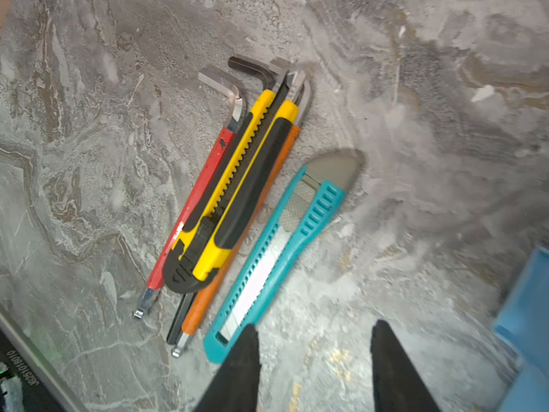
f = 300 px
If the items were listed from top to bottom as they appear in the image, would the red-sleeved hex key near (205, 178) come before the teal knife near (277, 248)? yes
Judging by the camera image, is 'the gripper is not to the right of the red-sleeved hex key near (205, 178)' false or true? false
